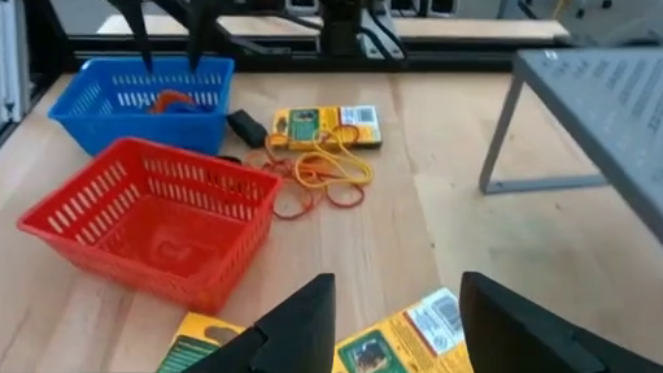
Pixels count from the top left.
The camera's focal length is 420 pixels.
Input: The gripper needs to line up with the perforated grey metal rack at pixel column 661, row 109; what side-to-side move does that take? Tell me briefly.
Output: 18.7 cm to the right, roughly.
